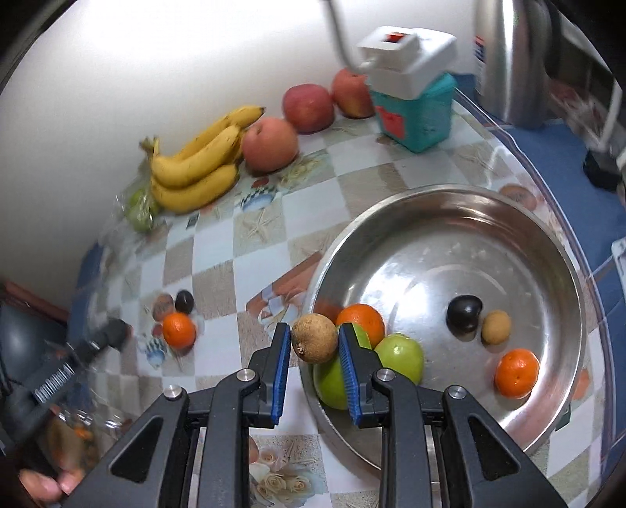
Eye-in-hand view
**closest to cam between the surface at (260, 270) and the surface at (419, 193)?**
the surface at (419, 193)

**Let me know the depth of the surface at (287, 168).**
288 mm

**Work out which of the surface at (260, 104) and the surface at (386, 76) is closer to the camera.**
the surface at (386, 76)

